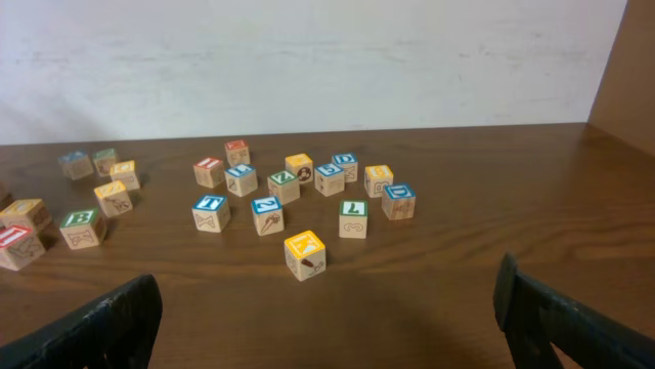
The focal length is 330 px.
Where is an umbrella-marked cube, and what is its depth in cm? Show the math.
Position in the image: (399, 198)
Opposite edges: (398, 183), (398, 218)
Apparent span = 218 - 183 = 35 px
Actual span ≈ 4.1 cm
Distance from the camera = focal length × actual span / apparent span = 330 × 4.1 / 35 = 38.7 cm
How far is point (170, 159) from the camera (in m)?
0.53
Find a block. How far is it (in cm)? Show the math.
Position in the image: (83, 229)
Opposite edges: (80, 211), (86, 247)
Apparent span = √((86 - 80)² + (247 - 211)²) = 36 px
Actual span ≈ 3.9 cm
Distance from the camera = focal length × actual span / apparent span = 330 × 3.9 / 36 = 35.8 cm
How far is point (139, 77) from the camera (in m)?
0.55
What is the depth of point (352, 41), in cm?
54.9
